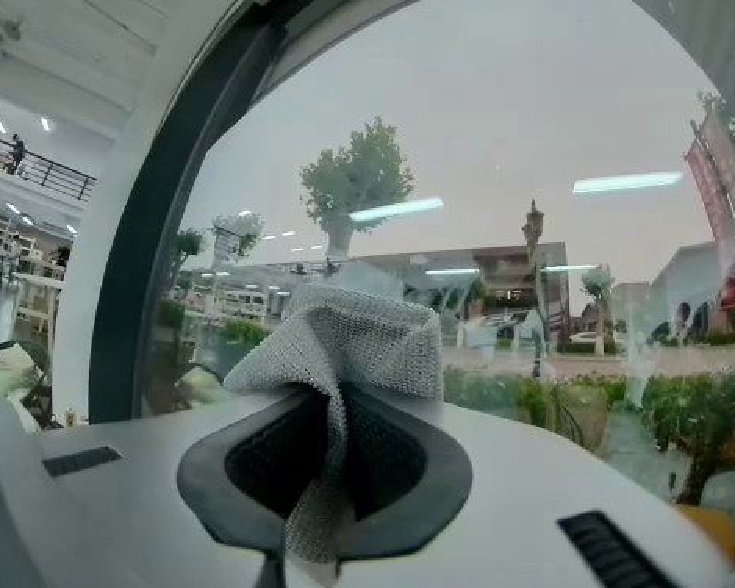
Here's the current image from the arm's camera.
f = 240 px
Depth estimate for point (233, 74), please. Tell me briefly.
The depth is 0.553 metres.
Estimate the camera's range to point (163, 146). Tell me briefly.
0.423 metres from the camera.
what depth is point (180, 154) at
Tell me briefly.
Roughly 0.470 metres.
